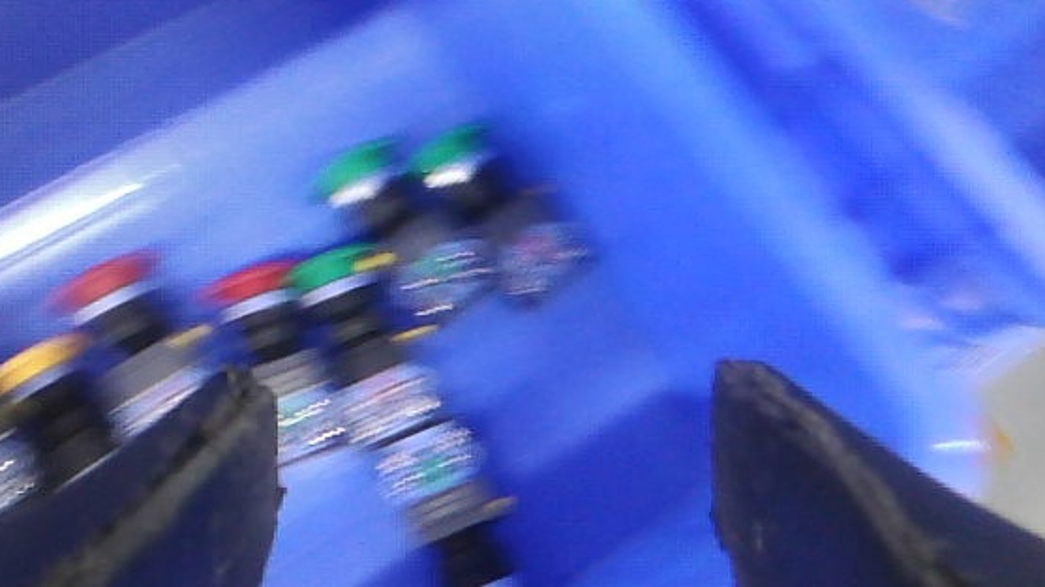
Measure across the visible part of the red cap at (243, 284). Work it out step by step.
Physical size ≈ 3.3 cm
Edges: (207, 296), (293, 268)
Size in the image = √((293 − 207)² + (296 − 268)²) = 90 px
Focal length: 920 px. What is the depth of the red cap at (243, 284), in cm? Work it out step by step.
Depth = focal length × physical size / size in the image = 920 × 3.3 / 90 = 33.7 cm
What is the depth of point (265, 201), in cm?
39.4
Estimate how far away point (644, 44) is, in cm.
25.7
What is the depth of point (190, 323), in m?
0.369
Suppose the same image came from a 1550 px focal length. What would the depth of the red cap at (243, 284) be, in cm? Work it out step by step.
Depth = focal length × physical size / size in the image = 1550 × 3.3 / 90 = 56.8 cm
